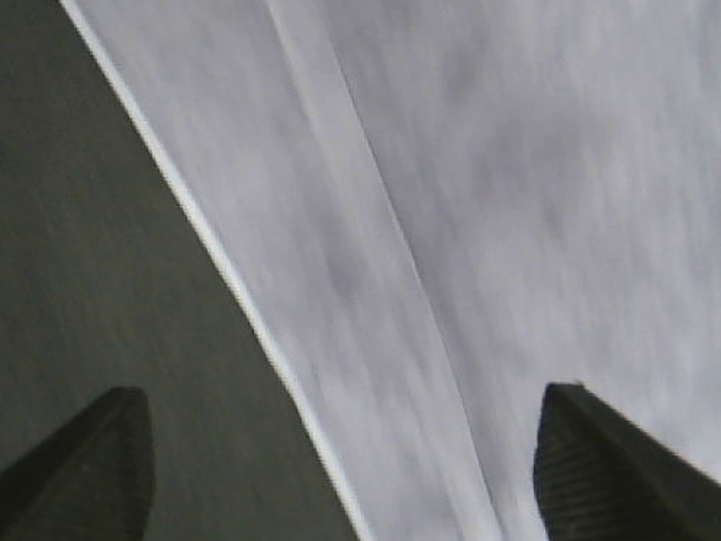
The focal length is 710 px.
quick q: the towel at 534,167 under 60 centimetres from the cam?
yes
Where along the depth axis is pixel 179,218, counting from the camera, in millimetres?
299 millimetres
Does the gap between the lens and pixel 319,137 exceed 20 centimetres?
yes
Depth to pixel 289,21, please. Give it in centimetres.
29.4 centimetres
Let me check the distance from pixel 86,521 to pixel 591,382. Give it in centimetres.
24.4 centimetres
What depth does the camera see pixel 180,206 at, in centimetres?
29.9 centimetres
